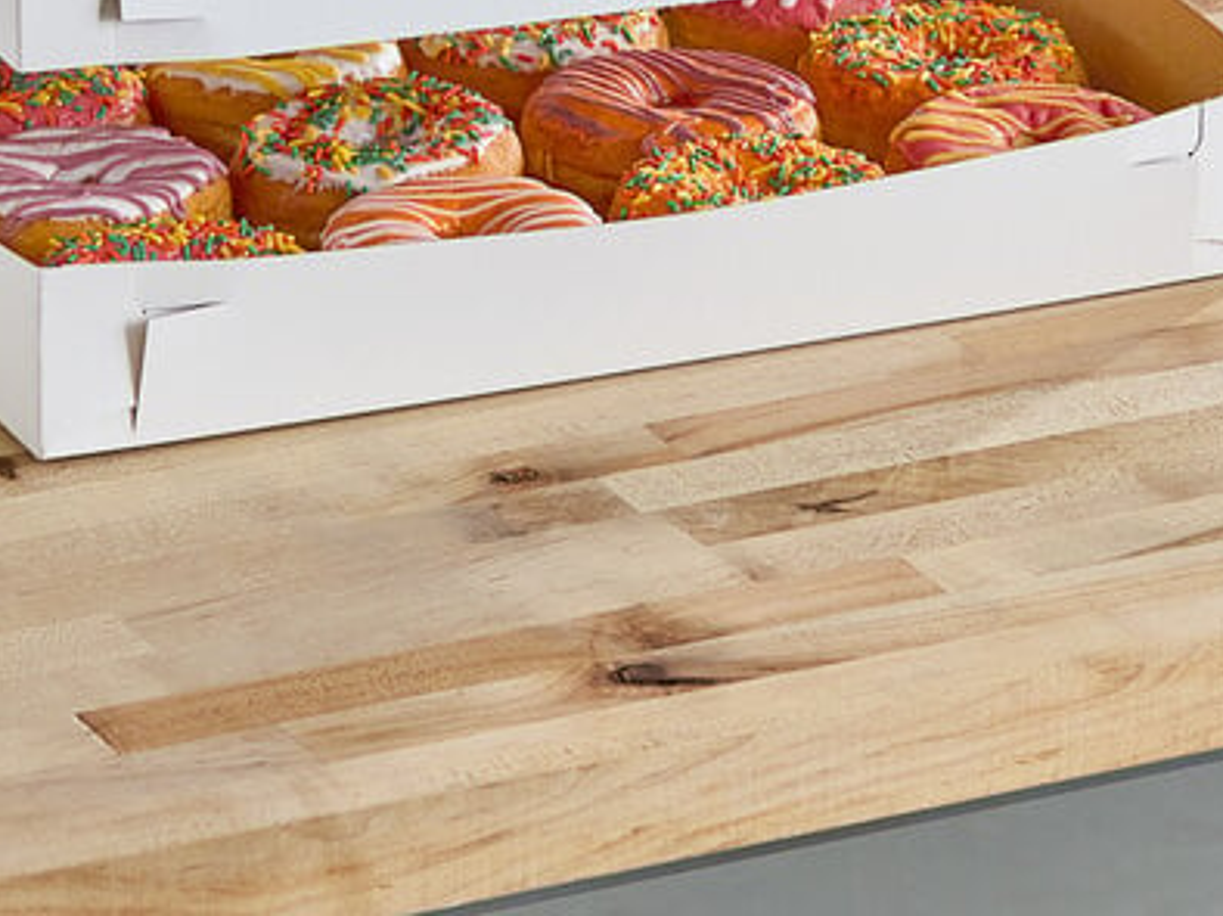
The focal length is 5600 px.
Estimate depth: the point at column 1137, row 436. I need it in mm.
1788 millimeters from the camera.
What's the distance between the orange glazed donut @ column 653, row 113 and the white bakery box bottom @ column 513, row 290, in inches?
It comes to 5.1 inches.
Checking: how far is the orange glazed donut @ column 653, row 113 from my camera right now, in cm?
Approximately 190.8 centimeters.
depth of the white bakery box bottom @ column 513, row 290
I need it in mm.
1800 millimeters.
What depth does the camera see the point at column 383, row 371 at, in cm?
The point at column 383, row 371 sits about 179.7 centimeters away.
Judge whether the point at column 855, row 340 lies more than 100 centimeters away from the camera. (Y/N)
Y
